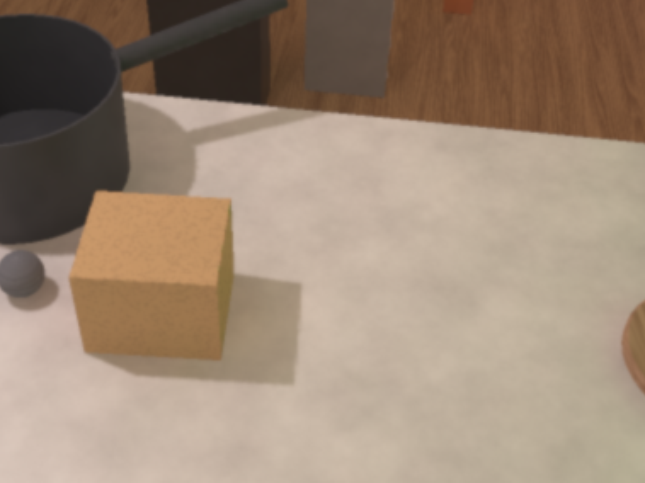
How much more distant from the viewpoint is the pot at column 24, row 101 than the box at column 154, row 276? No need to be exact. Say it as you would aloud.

Two hundred sixty-one millimetres

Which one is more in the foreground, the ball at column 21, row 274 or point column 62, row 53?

The ball at column 21, row 274

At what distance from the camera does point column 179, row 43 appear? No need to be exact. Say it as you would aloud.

Eight hundred eighty-eight millimetres

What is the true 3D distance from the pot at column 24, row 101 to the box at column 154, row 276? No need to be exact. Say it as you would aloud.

Three hundred fifty-nine millimetres

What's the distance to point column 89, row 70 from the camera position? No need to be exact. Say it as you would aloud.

Nine hundred thirty-nine millimetres

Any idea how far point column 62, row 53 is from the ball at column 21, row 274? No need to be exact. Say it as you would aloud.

Two hundred fifty-nine millimetres

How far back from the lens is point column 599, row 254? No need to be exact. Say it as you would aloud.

Eight hundred seventy-eight millimetres

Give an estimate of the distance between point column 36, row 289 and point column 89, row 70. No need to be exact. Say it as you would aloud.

Two hundred forty-six millimetres

